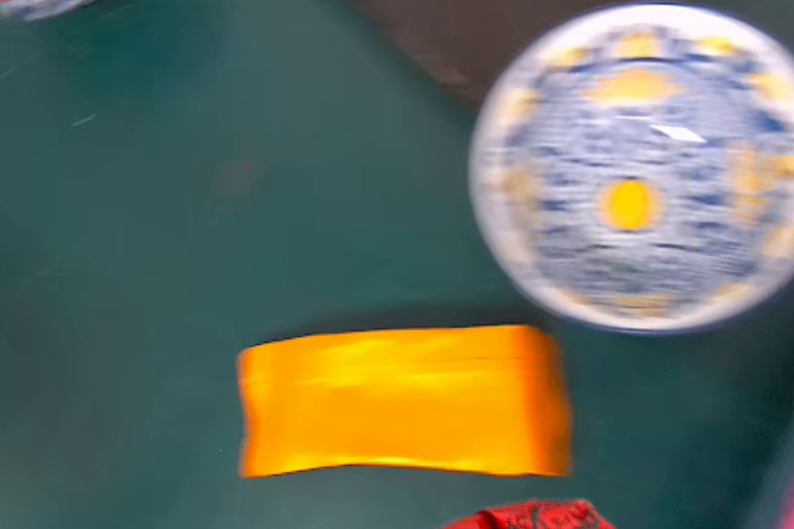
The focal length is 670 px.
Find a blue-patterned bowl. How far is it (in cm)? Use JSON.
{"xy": [655, 139], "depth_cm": 27.8}
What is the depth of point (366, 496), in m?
0.30
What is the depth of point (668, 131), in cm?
27.5
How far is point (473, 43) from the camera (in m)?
0.31
